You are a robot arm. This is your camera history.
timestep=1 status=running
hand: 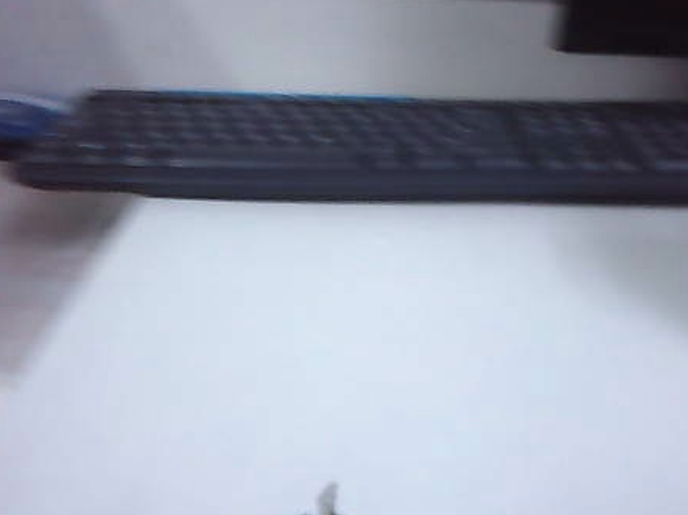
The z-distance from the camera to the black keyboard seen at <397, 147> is 0.423 m.
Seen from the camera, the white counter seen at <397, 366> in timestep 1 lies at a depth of 0.287 m.
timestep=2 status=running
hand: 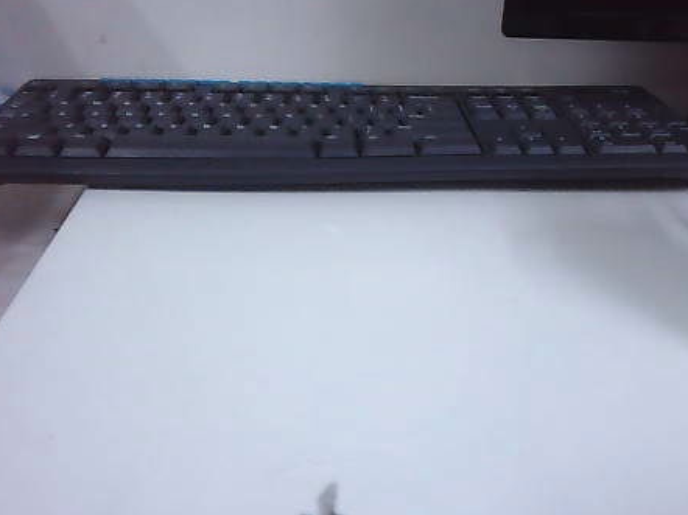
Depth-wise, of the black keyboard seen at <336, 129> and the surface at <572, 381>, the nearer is the surface at <572, 381>.
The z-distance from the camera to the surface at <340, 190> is 0.411 m.
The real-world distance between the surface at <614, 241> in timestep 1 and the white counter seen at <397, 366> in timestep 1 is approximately 0.164 m.
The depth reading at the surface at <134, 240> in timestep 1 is 0.368 m.
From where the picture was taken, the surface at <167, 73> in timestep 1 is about 0.616 m away.
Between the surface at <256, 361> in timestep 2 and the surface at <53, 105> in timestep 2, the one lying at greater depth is the surface at <53, 105> in timestep 2.
